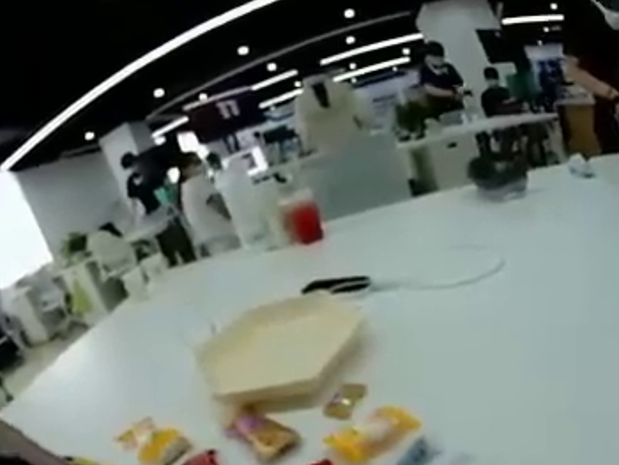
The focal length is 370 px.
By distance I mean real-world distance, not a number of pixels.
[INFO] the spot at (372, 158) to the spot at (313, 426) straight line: 56.4 in
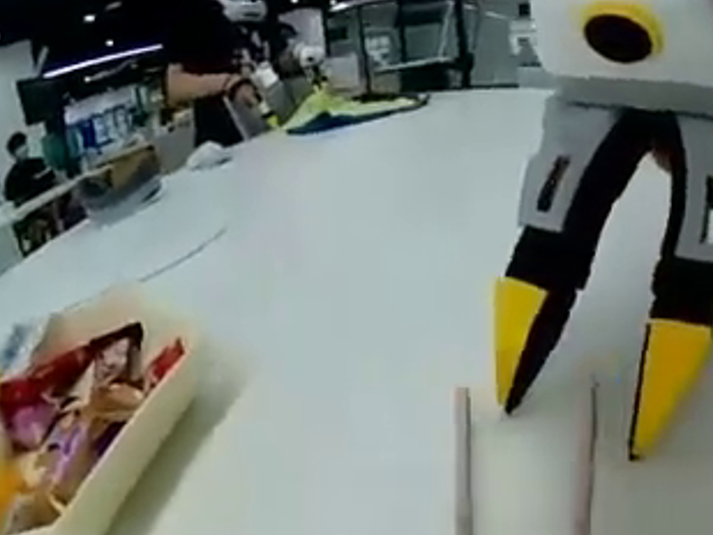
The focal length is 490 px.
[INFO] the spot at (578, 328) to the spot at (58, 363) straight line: 11.4 in
